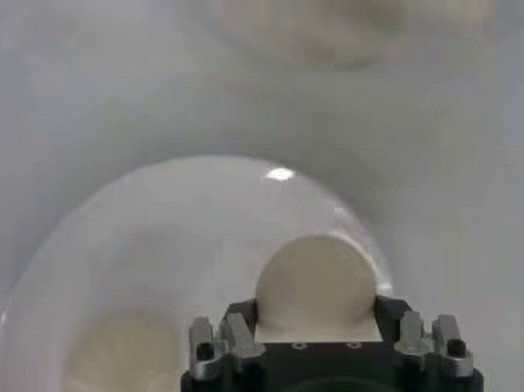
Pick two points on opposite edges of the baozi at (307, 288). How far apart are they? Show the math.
True span ≈ 7.0 cm
Endpoints: (257, 289), (376, 287)
Apparent span = √((376 - 257)² + (289 - 287)²) = 119 px
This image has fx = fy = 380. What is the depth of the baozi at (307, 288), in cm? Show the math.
Depth = focal length × true span / apparent span = 380 × 7.0 / 119 = 22.4 cm
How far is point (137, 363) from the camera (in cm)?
29.8
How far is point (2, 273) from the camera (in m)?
0.27
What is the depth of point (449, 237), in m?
0.39
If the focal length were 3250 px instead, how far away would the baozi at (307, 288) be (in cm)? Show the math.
Depth = focal length × true span / apparent span = 3250 × 7.0 / 119 = 191.2 cm
